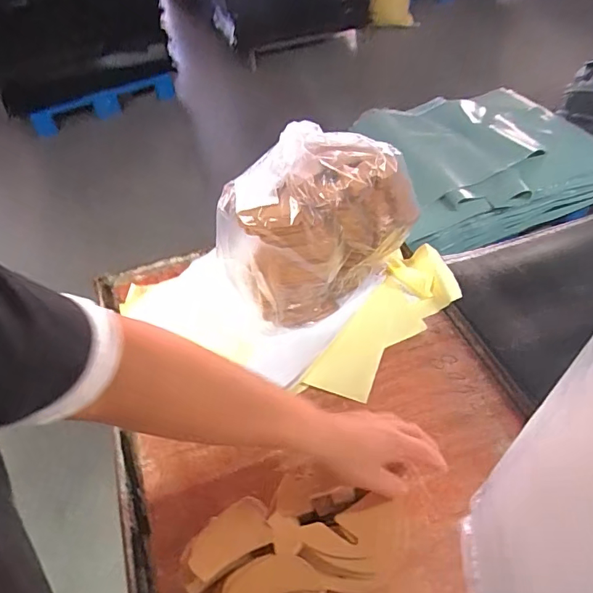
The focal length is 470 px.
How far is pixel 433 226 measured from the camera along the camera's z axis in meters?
1.451

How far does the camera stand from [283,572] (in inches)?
16.34

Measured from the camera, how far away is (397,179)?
1.913ft

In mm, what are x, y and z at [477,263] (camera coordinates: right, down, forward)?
(492, -90, 1281)

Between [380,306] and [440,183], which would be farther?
[440,183]

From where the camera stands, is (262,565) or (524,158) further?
(524,158)

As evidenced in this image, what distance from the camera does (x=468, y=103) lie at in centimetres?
179.3

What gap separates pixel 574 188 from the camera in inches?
59.14

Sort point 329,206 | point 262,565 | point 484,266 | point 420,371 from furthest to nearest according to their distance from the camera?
point 484,266 → point 420,371 → point 329,206 → point 262,565

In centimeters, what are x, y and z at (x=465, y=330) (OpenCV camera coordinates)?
(24.3, 4.8, 67.5)

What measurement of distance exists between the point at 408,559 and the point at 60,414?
0.389 m

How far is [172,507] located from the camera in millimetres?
545

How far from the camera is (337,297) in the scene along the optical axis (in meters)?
0.700

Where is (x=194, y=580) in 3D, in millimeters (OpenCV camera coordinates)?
(-92, 256, 424)

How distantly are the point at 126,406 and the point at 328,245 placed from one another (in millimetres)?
316

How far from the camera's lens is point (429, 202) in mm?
1462

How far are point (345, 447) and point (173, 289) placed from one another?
58.4 cm

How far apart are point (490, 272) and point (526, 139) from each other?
0.615m

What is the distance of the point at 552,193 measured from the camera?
4.976 feet

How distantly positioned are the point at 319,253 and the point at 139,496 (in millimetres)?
366

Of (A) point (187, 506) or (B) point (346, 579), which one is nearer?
(B) point (346, 579)

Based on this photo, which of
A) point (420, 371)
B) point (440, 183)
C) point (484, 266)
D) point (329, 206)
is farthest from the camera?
point (440, 183)
